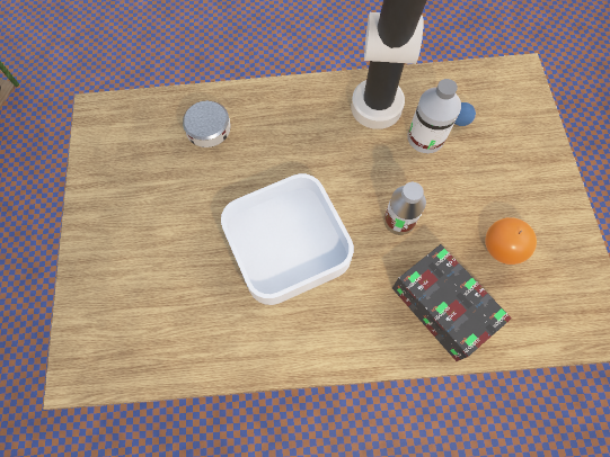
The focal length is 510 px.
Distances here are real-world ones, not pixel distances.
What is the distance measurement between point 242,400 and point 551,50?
177.7cm

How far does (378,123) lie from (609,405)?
4.088ft

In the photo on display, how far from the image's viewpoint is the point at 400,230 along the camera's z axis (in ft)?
2.789

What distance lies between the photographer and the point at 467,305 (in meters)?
0.766

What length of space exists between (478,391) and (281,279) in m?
1.033

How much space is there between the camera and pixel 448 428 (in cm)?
156.4

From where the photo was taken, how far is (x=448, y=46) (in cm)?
207.4

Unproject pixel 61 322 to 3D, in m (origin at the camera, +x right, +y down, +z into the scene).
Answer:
(-0.393, 0.152, 0.815)

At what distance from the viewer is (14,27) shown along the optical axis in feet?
6.928

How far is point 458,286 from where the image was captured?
776 millimetres

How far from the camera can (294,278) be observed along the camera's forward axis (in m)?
0.841

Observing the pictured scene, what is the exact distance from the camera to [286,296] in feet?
2.661

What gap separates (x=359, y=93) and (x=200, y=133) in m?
0.298

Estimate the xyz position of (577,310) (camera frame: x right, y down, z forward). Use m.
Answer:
(0.426, 0.127, 0.829)

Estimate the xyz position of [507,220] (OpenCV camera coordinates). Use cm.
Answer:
(31.7, -1.4, 82.0)

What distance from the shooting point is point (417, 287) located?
2.541 feet

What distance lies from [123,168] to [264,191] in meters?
0.275
